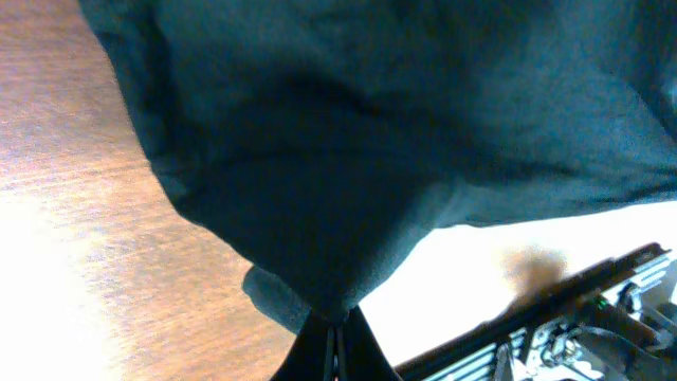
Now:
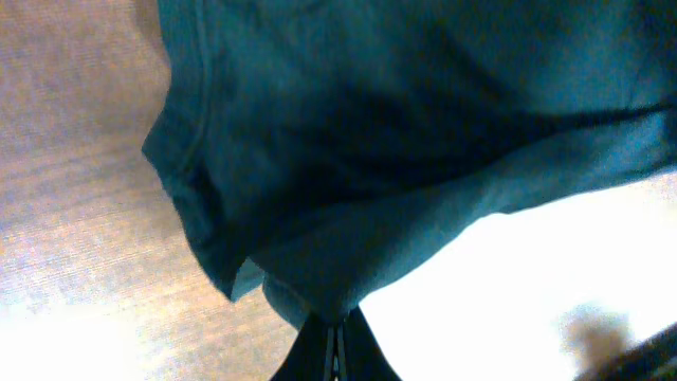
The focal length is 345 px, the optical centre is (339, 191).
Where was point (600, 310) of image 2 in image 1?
[548, 243]
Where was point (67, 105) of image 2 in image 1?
out of view
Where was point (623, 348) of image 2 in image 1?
[557, 278]
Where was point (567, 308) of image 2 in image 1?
[521, 237]
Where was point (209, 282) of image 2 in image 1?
[149, 161]
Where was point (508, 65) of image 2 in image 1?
out of view
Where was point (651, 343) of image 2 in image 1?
[579, 276]
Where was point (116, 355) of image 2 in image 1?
[27, 235]
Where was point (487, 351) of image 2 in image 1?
[441, 271]
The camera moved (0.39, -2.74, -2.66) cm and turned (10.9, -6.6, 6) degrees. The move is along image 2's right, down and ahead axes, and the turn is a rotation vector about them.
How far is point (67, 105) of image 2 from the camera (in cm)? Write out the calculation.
In image 1: out of view, so can't triangulate
Estimated depth ≈ 16.8 cm
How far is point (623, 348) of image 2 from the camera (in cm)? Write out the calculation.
In image 1: (557, 278)
Lens distortion: small
With the camera's turn undone = (557, 278) rotated by (-10.9, 6.6, -6) degrees = (648, 334)
Shift in x = 648 − 623 = 25 px
Pixels from centre = 648 − 339 = 309 px
Depth = (focal length × move right − pixels from centre × move ahead) ÷ shift = (345 × 0.39 − 309 × (-2.66)) ÷ 25 = (134.55 − (-821.94)) ÷ 25 = 956.49 ÷ 25 = 38.3 cm
